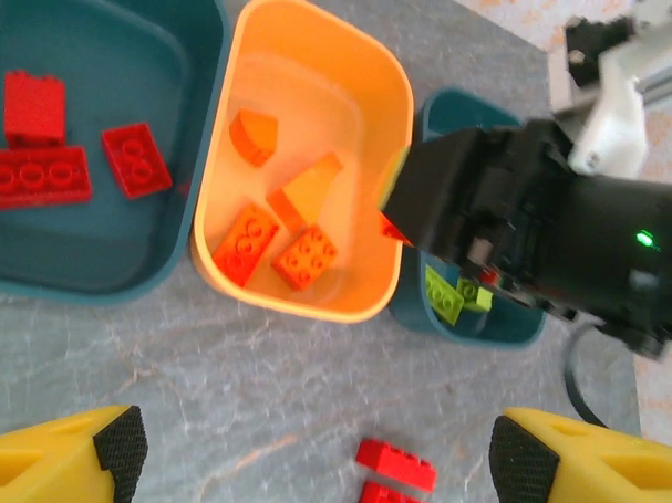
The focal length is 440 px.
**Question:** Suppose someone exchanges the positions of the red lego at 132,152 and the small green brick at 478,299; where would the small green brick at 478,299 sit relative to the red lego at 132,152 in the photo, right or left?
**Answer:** left

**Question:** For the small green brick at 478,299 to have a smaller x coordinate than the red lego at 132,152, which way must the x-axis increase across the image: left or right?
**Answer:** left

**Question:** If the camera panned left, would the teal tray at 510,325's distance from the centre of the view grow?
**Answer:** yes

